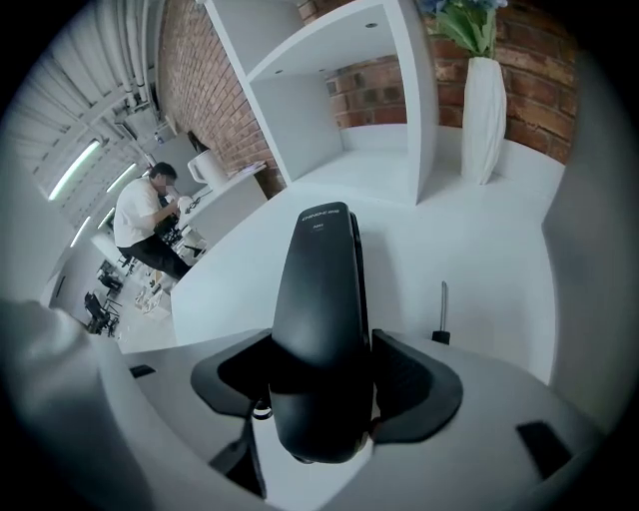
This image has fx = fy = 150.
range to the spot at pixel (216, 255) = 0.258 meters
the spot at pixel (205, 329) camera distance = 0.158 meters
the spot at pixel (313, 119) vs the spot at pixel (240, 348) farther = the spot at pixel (313, 119)
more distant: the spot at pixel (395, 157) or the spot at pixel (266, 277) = the spot at pixel (395, 157)
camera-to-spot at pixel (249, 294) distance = 0.173 meters
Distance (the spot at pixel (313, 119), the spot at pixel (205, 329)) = 0.477 meters
